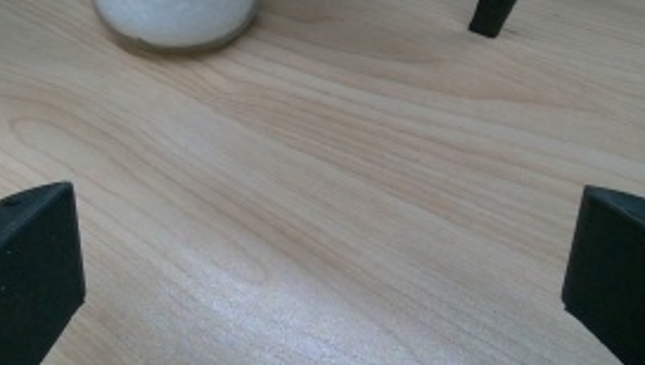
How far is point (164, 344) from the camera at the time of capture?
110mm

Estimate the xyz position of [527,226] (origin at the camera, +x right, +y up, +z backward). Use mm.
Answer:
(56, -12, -149)

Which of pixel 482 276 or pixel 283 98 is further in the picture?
pixel 283 98

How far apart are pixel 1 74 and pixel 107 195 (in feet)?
0.220

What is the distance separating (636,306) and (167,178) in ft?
0.361

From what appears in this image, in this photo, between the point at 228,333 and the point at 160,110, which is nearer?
the point at 228,333

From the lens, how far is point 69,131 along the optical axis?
147mm

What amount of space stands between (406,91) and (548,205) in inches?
2.35

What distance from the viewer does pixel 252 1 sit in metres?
0.182

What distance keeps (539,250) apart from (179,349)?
9.6cm

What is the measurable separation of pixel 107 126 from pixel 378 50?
4.07 inches

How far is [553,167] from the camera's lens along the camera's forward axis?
16.7 cm

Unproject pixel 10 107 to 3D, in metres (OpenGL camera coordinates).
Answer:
(-0.097, 0.023, -0.151)

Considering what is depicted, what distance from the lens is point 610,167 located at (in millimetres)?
171

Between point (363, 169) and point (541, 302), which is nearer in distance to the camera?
point (541, 302)

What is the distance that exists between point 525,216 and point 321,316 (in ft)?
0.224

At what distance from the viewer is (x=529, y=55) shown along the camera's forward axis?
21.0 cm

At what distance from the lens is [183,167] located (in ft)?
0.476

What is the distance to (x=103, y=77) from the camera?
6.55 inches

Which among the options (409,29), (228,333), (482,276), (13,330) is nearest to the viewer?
(13,330)

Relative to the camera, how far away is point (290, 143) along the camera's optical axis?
0.158 metres

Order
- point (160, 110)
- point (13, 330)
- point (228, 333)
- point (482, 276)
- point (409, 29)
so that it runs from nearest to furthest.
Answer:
point (13, 330)
point (228, 333)
point (482, 276)
point (160, 110)
point (409, 29)

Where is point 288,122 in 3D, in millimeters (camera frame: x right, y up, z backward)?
(-11, 19, -164)
